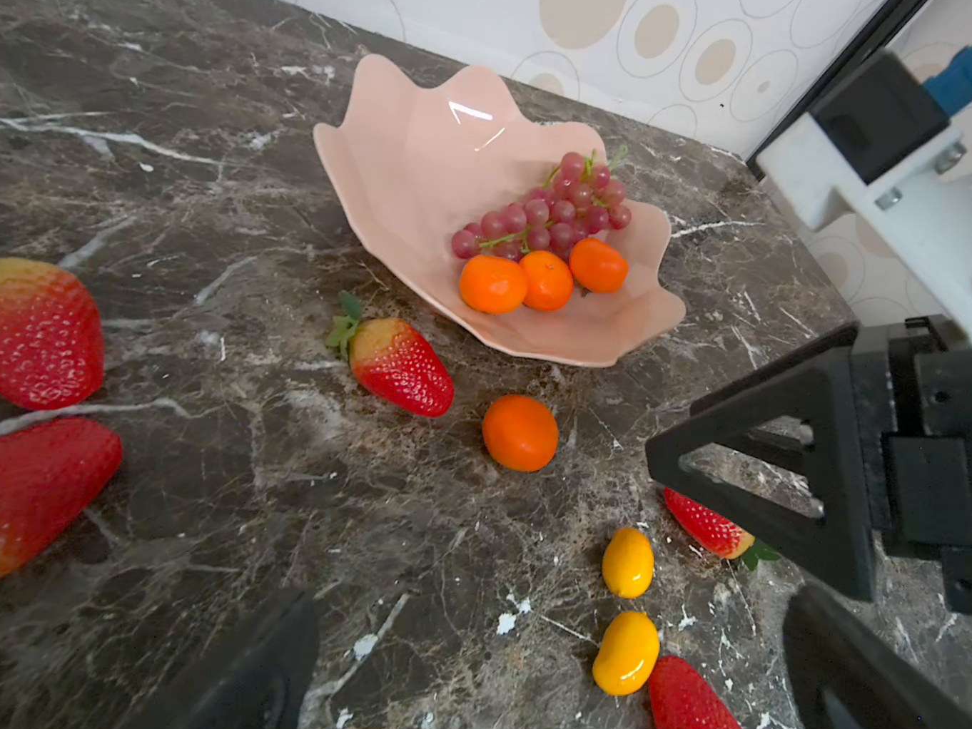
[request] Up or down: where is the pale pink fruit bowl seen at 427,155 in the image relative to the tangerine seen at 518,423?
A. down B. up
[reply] B
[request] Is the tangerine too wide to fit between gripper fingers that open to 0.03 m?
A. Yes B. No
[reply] A
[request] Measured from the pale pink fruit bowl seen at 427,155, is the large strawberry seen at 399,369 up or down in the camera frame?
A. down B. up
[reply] A
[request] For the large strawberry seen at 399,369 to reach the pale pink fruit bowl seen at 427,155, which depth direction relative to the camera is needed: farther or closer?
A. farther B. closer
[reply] A
